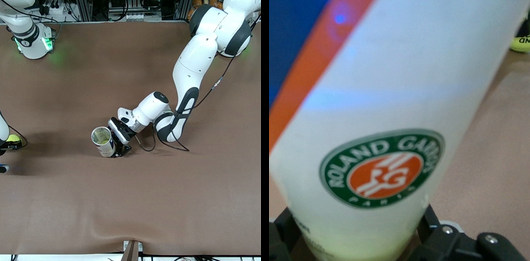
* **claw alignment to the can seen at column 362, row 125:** right: 0.3 inches, up: 2.9 inches
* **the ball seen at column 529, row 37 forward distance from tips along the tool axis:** 8.0 inches
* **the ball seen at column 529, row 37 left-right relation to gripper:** right
